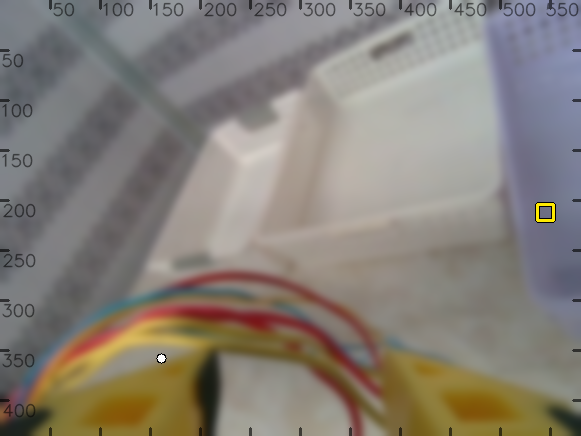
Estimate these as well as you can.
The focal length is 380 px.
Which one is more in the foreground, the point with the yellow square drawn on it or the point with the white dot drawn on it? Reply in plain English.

When the point with the yellow square drawn on it and the point with the white dot drawn on it are compared by distance to the camera, the closer is the point with the yellow square drawn on it.

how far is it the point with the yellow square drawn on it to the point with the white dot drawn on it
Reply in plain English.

Measured in 3D, the distance from the point with the yellow square drawn on it to the point with the white dot drawn on it is 50 cm.

